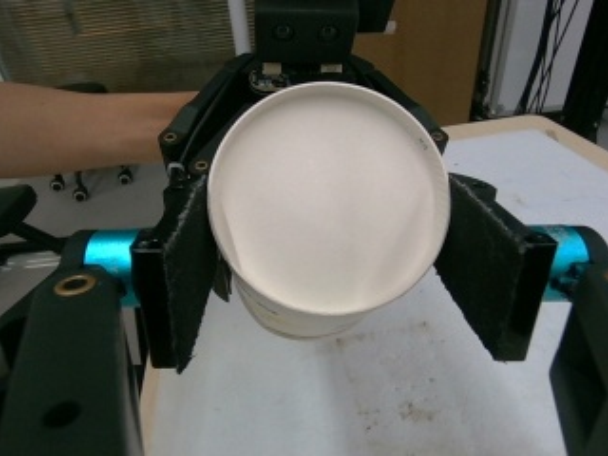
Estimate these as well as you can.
Check whether the point at (230, 183) lies at a greater depth than the point at (139, 261). -> yes
Camera-to-point at (164, 437) range? A rough figure will do. Reply in plain English. -> Measured from the camera, the point at (164, 437) is 11 inches away.
What's the as-the-crow-flies distance from the point at (139, 261) to the point at (230, 183)? A rough figure will do. Reply in plain English. -> Between the point at (139, 261) and the point at (230, 183), the distance is 1 inch.
Would you say the point at (500, 162) sits under 30 inches away from the camera? -> yes
From where this photo was taken, how far away is the point at (390, 126)? A rough figure will do. Reply in plain English. -> The point at (390, 126) lies at roughly 4 inches from the camera.
Depth-wise, which is further back, the point at (259, 164) or the point at (472, 382)? Reply in plain English. -> From the camera's viewpoint, the farther of the point at (259, 164) and the point at (472, 382) is the point at (472, 382).
Checking: how far is the point at (390, 126) from the point at (500, 162)? A rough figure will do. Reply in plain English. -> The estimated distance from the point at (500, 162) to the point at (390, 126) is 20 inches.
How far is the point at (164, 437) located from the point at (259, 164)? A rough figure will do. Reply in plain English. -> The segment joining the point at (164, 437) and the point at (259, 164) has a length of 10 inches.
